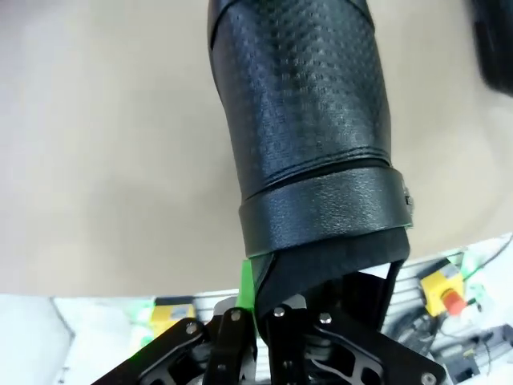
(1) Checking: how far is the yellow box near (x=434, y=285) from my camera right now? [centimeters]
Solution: 43.4cm
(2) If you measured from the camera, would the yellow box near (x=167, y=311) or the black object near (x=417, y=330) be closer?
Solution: The yellow box
